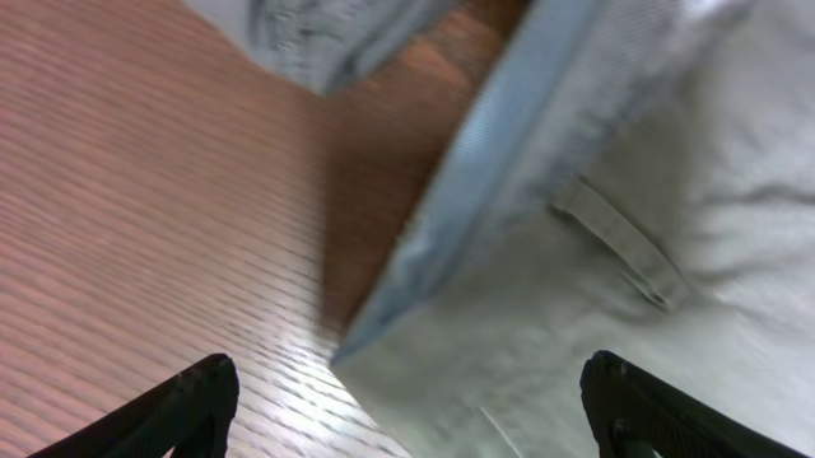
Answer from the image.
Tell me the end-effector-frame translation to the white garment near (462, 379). In the tool frame, the white garment near (462, 379) is offset from the fingertips by 1.8 centimeters to the right, 3.3 centimeters down and 3.0 centimeters forward.
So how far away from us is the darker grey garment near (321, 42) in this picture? The distance from the camera to the darker grey garment near (321, 42) comes out to 11.0 centimeters.
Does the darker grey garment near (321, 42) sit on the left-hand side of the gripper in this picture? yes
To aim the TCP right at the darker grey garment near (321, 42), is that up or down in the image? For the jaws to point directly at the darker grey garment near (321, 42), the camera frame direction is up.
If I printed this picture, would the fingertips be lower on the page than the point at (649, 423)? No.
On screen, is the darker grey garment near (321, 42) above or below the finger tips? In the image, the darker grey garment near (321, 42) is above the finger tips.
